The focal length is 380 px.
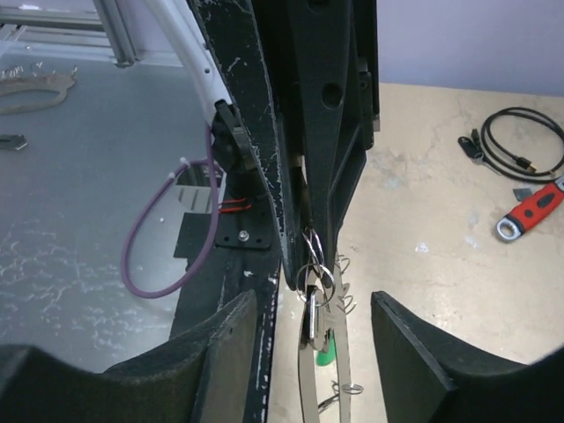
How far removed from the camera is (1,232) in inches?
19.72

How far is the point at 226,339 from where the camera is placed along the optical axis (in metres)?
0.092

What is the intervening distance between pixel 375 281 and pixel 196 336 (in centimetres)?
39.2

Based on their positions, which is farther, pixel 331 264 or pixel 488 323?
pixel 488 323

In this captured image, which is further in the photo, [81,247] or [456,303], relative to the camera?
[81,247]

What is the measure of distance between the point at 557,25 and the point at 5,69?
2.993ft

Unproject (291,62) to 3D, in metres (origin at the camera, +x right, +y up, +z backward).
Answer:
(0.004, 0.058, -0.150)

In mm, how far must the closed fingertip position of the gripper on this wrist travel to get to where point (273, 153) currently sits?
54

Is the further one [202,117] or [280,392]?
[202,117]

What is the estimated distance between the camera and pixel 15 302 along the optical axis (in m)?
0.448

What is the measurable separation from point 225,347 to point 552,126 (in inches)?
28.23

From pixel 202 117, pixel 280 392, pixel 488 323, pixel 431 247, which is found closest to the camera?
pixel 280 392

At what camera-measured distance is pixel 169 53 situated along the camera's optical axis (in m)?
0.702

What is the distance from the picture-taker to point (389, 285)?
454mm

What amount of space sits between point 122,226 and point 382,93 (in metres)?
0.464

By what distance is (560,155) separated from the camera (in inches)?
22.36

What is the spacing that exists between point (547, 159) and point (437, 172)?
189 millimetres

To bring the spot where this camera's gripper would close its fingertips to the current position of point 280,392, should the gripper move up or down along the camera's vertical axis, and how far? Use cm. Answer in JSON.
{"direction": "down", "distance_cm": 15.8}

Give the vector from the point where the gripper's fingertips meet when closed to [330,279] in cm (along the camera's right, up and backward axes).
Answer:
(0.8, -0.1, -1.6)

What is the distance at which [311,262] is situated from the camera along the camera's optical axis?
16.3 centimetres

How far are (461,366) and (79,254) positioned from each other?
1.640ft

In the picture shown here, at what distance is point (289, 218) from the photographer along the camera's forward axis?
6.27 inches

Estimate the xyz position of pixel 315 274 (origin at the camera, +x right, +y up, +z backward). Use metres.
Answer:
(0.014, -0.027, -0.163)

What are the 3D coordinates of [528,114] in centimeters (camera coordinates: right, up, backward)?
(42.5, 16.8, -62.1)

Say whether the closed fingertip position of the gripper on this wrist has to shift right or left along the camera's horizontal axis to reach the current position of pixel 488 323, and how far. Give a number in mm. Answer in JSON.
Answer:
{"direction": "right", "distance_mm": 228}

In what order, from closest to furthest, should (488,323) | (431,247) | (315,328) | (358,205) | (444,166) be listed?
(315,328) < (488,323) < (431,247) < (358,205) < (444,166)

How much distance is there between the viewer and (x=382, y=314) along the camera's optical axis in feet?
0.363
